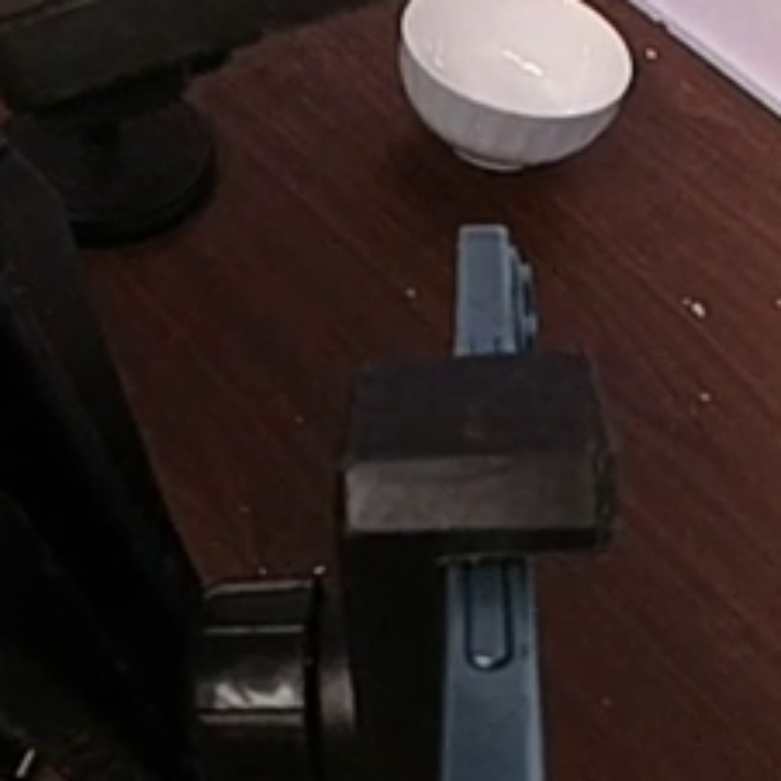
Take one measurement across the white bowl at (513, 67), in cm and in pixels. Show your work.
True size ≈ 11.8 cm
Opposite edges: (399, 74), (634, 74)
Size in pixels = 634 - 399 = 235 px
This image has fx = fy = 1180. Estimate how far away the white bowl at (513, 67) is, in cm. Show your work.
Depth = focal length * true size / size in pixels = 1180 * 11.8 / 235 = 59.3 cm
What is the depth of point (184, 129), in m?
0.56
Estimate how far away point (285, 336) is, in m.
0.51
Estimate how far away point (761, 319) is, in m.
0.57
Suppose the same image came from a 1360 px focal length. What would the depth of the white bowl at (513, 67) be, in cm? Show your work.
Depth = focal length * true size / size in pixels = 1360 * 11.8 / 235 = 68.3 cm
